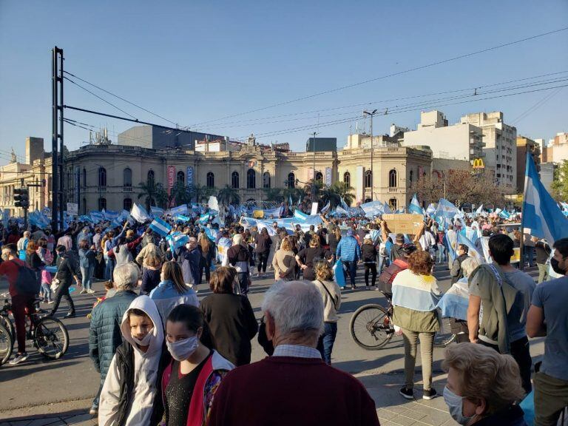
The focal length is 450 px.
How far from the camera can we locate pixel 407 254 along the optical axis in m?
7.89

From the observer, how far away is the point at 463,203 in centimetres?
5431

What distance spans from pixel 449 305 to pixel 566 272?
8.07 feet

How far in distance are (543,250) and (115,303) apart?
10.0m

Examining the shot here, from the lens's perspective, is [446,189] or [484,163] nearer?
[446,189]

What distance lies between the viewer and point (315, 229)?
17984 millimetres

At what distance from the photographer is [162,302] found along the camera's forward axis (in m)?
4.74

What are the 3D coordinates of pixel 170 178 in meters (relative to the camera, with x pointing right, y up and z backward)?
(-15.62, 4.73, -61.91)

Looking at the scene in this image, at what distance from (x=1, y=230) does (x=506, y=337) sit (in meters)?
24.2

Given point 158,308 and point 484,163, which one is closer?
point 158,308

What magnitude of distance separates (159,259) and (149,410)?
3765mm

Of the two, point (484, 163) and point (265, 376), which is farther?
point (484, 163)

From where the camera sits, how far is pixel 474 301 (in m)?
4.09

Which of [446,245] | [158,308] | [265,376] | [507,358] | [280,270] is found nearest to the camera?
[265,376]

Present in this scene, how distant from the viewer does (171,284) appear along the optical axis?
487 cm

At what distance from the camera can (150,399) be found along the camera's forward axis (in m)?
3.12

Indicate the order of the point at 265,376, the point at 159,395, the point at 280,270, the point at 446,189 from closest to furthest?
the point at 265,376 < the point at 159,395 < the point at 280,270 < the point at 446,189

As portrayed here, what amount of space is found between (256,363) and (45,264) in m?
10.1

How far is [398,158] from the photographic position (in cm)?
5938

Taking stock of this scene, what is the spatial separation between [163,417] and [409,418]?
2730mm

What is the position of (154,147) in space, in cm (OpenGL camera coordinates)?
(-2127, 1079, -7412)

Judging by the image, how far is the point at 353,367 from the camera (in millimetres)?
6398

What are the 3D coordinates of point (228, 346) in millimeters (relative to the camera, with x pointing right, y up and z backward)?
(-483, -1169, -3939)
